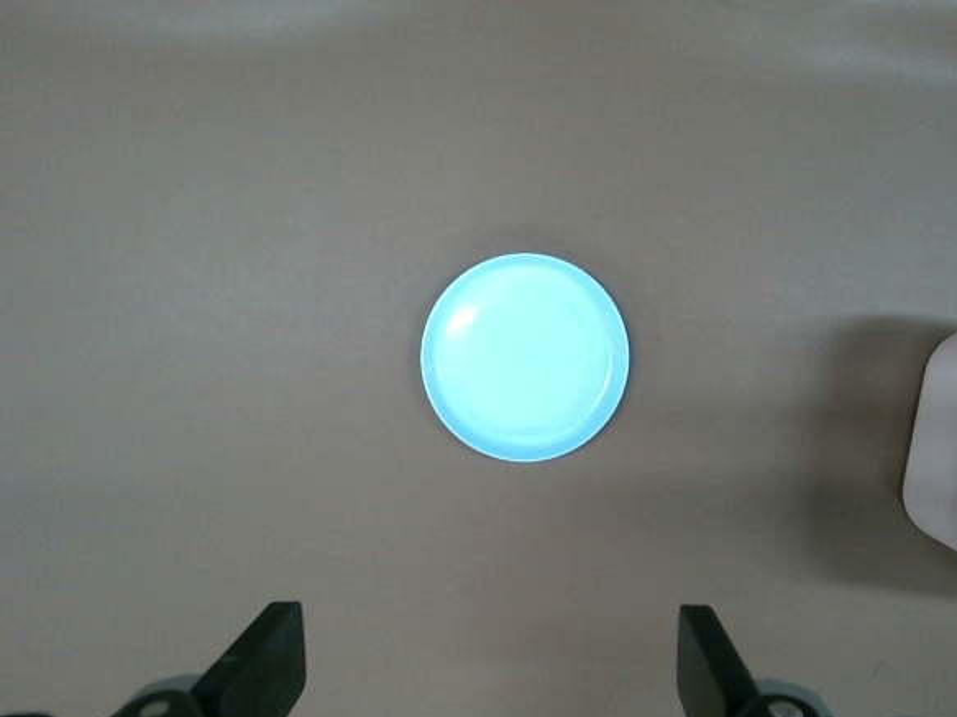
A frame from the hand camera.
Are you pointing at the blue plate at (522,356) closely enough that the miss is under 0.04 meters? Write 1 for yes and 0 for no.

0

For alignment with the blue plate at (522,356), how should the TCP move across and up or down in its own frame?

right by 0.003 meters, up by 0.065 meters

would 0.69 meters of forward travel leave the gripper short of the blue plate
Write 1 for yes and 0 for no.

0

